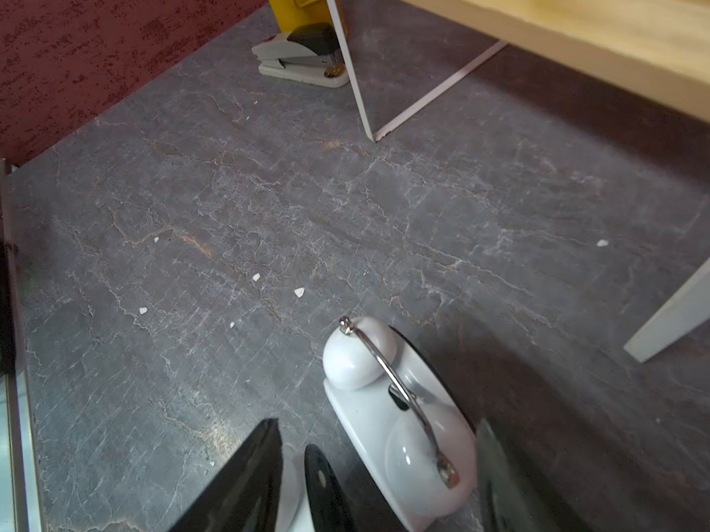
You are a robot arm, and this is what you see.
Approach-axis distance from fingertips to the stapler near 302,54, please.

The stapler near 302,54: 416 mm.

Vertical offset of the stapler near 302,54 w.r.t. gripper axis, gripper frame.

Moving 104 mm up aligns it.

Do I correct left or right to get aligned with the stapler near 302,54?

Going by the photo, left.

